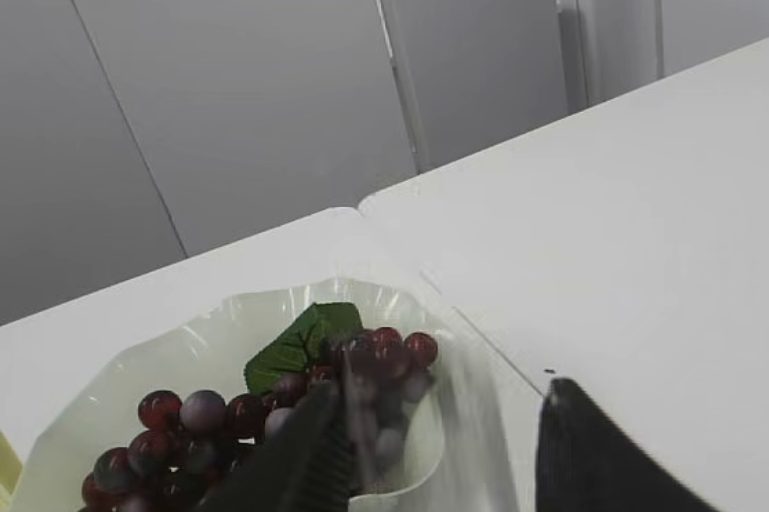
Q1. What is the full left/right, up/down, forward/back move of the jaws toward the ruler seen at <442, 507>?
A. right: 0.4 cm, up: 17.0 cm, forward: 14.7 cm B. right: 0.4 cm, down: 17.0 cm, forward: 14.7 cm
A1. B

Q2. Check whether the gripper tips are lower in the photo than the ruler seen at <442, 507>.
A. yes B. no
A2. B

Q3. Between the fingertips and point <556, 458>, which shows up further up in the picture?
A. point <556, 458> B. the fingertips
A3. B

